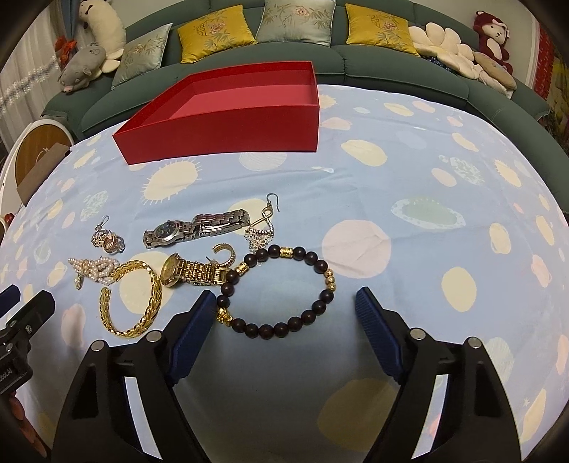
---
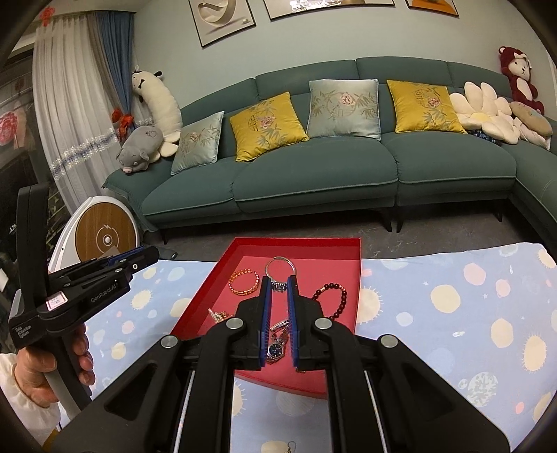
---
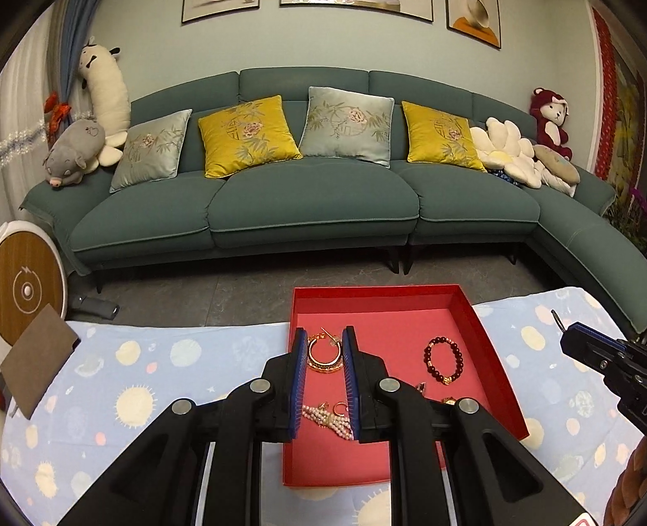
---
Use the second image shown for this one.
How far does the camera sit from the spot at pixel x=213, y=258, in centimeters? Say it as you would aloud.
One hundred fourteen centimetres.
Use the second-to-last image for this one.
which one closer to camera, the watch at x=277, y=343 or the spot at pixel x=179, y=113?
The watch at x=277, y=343.
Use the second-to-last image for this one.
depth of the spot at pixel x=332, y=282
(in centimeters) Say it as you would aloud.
Thirty-three centimetres.
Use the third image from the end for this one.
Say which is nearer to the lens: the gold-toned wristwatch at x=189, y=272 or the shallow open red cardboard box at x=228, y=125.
The gold-toned wristwatch.
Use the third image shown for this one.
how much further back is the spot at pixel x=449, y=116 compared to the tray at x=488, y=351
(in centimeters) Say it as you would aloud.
Eighty-six centimetres.
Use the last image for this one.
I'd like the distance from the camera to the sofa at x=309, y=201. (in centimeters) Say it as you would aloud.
Seventy-nine centimetres.
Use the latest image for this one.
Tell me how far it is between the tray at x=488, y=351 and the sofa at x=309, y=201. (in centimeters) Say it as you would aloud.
Sixty-six centimetres.
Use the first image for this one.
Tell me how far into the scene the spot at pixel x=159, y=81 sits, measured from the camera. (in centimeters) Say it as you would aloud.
Seventy centimetres.
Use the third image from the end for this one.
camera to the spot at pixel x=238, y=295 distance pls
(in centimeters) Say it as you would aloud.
Twelve centimetres.
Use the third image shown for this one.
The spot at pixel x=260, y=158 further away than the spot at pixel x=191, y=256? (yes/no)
Yes.
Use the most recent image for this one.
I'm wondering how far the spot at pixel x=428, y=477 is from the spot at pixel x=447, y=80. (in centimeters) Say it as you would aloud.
One hundred eighty-six centimetres.
